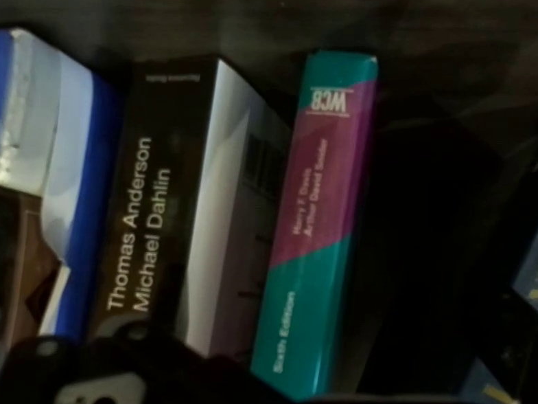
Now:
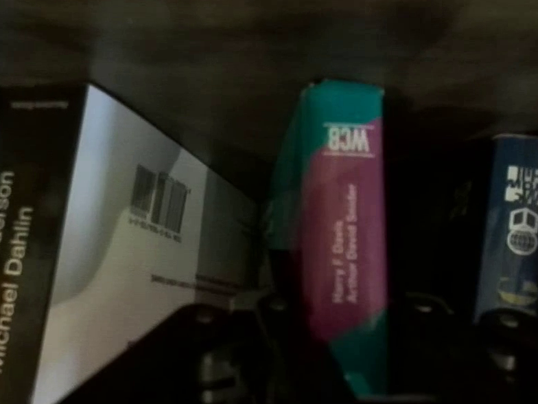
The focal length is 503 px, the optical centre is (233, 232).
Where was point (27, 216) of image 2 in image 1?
[165, 176]
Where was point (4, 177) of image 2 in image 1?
[142, 143]
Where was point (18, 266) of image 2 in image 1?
[158, 221]
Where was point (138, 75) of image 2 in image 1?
[265, 52]
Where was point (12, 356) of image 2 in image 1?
[158, 296]
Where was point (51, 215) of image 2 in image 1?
[187, 176]
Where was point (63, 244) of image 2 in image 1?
[200, 201]
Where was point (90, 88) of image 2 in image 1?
[220, 62]
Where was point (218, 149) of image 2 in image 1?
hidden
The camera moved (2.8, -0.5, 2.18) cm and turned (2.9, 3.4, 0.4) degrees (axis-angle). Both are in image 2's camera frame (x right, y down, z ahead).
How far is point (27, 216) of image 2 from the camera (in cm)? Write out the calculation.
In image 1: (165, 176)
Lens distortion: small
With the camera's turn undone = (165, 176) rotated by (-2.9, -3.4, -0.4) degrees = (134, 202)
Disparity in x = 134 − 27 = 107 px
Pixels from centre = 134 − 233 = -99 px
Depth = (focal length × move right − pixels from centre × move ahead) ÷ disparity = (503 × 2.8 − (-99) × 2.18) ÷ 107 = (1408.4 − (-215.82)) ÷ 107 = 1624.22 ÷ 107 = 15.2 cm
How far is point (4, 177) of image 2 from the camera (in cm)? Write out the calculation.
In image 1: (142, 143)
Lens distortion: small
With the camera's turn undone = (142, 143) rotated by (-2.9, -3.4, -0.4) degrees = (111, 169)
Disparity in x = 111 − 4 = 107 px
Pixels from centre = 111 − 233 = -122 px
Depth = (focal length × move right − pixels from centre × move ahead) ÷ disparity = (503 × 2.8 − (-122) × 2.18) ÷ 107 = (1408.4 − (-265.96)) ÷ 107 = 1674.36 ÷ 107 = 15.6 cm
